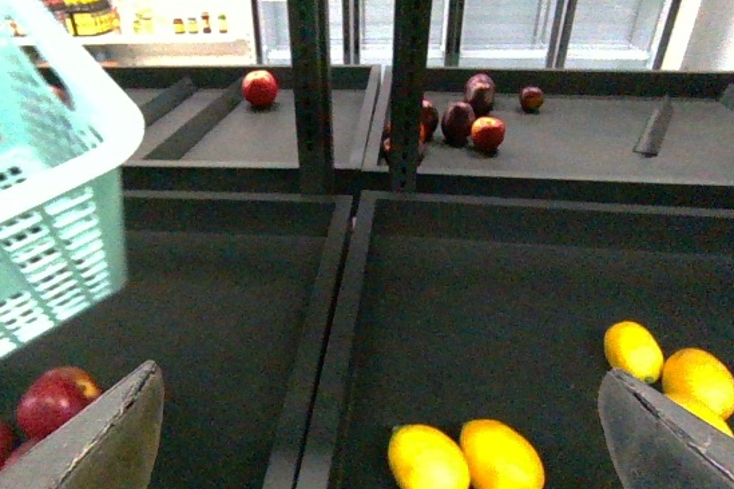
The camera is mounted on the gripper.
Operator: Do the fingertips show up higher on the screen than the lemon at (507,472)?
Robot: Yes.
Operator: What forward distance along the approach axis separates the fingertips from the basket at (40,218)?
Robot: About 23 centimetres.
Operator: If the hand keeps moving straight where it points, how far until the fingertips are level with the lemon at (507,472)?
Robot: Roughly 25 centimetres ahead of the tips.
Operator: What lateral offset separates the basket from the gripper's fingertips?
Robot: My estimate is 20 centimetres left.
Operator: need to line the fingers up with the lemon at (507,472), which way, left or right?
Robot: Right, I think.
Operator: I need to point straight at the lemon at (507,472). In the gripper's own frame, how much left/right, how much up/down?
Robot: In the gripper's frame, pointing the fingers straight at the lemon at (507,472) calls for a shift of 15 centimetres right and 34 centimetres down.
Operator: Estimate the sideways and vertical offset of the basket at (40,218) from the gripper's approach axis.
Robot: It's 20 centimetres left and 7 centimetres down in the gripper's frame.
